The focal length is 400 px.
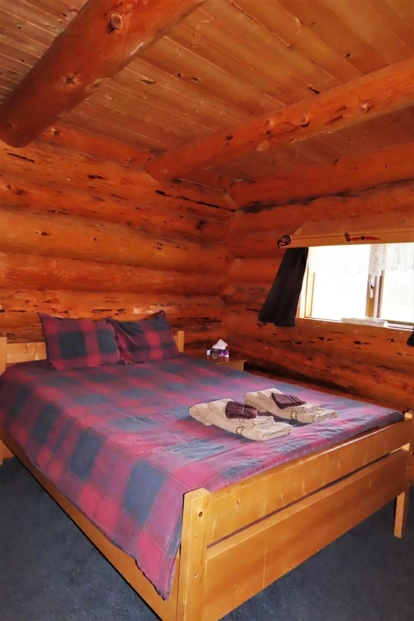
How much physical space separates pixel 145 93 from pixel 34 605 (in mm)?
2624

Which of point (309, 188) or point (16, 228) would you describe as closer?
point (16, 228)

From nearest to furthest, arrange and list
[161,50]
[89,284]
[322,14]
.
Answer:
[322,14], [161,50], [89,284]

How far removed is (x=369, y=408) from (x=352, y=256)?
158 cm

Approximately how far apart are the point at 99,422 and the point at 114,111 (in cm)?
202

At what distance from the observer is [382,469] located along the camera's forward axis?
206cm

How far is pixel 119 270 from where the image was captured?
3494 mm

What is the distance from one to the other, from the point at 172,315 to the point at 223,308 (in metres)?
0.72

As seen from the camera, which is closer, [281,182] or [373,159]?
[373,159]

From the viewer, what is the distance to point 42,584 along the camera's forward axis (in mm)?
1741

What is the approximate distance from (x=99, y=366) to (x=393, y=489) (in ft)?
6.78

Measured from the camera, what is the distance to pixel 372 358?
3.16 meters

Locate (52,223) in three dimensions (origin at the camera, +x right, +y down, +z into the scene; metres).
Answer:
(-1.17, -0.66, 3.05)

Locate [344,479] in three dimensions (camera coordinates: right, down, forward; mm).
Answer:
(644, 791, 1879)

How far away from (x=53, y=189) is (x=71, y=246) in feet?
1.43

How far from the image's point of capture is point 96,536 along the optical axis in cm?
163

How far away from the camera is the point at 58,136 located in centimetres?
297

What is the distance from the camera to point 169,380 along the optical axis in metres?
2.80

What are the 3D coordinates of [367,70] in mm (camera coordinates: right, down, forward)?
(797, -1190, 1992)

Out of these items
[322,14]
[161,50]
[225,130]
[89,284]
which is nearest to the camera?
[322,14]

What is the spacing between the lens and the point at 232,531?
138 centimetres

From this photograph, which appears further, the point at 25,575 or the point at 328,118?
the point at 328,118

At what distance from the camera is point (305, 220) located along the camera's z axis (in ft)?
11.8
